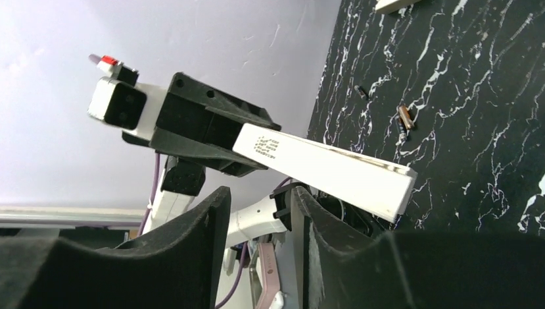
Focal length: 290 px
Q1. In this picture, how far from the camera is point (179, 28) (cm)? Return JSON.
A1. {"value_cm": 67.6}

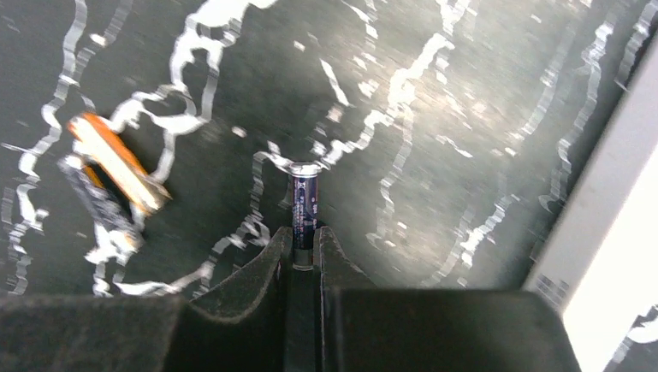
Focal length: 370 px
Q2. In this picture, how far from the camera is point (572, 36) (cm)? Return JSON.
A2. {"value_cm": 13.7}

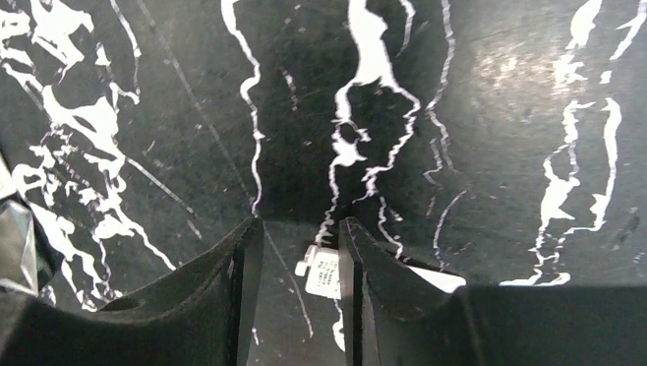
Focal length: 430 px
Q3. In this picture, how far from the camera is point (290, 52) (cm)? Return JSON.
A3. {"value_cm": 12.0}

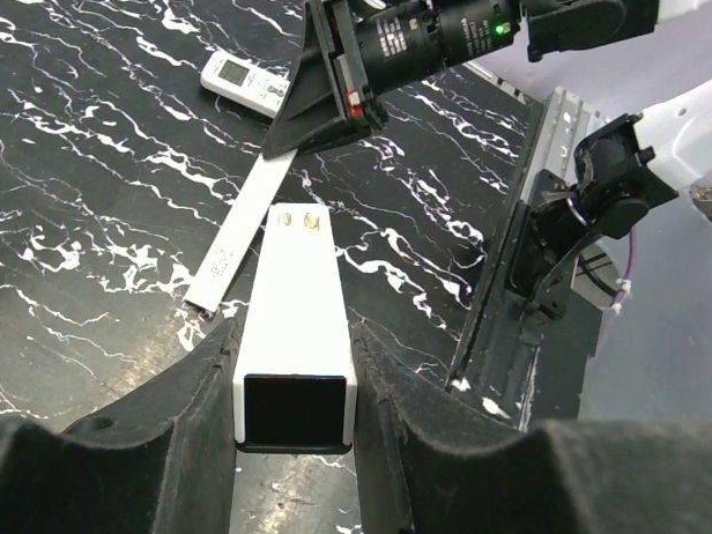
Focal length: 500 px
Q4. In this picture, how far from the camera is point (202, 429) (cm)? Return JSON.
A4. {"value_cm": 8.3}

